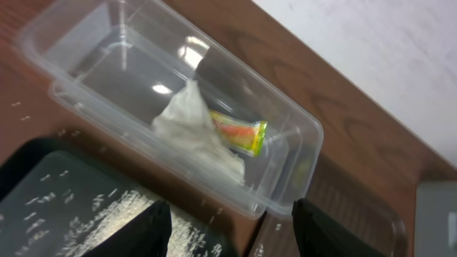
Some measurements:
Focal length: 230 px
The crumpled tissue on the left side of the tool? True or false?

true

How far do the fingertips need to slide left or right to match up with the snack packet? (Unit: inches)

right 0.5 inches

So how far away from us is the snack packet in this picture? (Unit: inches)

13.6 inches

How far forward must the end effector still travel before its fingertips come level with the crumpled tissue? (Unit: inches)

7.5 inches

